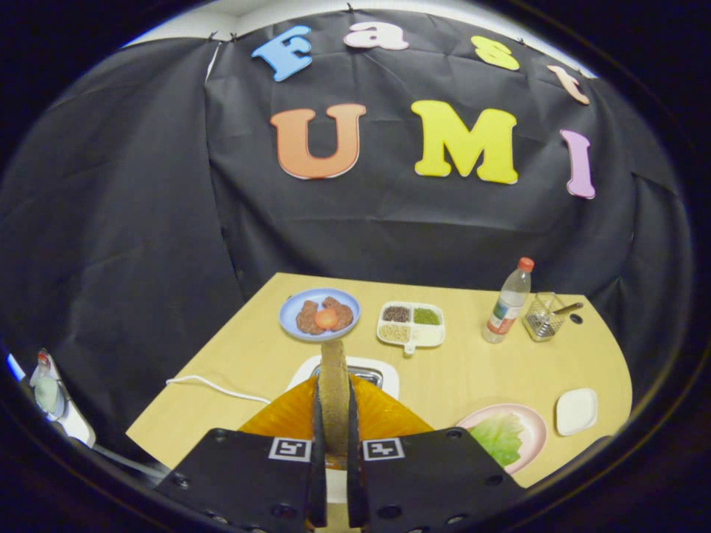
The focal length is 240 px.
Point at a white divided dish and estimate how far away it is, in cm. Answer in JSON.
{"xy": [426, 334], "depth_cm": 49.7}
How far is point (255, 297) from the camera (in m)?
0.68
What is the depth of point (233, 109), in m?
0.62
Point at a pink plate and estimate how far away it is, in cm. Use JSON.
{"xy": [472, 419], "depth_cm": 26.8}
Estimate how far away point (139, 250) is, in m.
0.54
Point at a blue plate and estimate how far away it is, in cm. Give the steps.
Location: (317, 295)
Edges: (279, 314), (359, 314)
Span in the image = 359 − 279 = 80 px
True span ≈ 20.1 cm
Depth = focal length × true span / span in the image = 240 × 20.1 / 80 = 60.3 cm
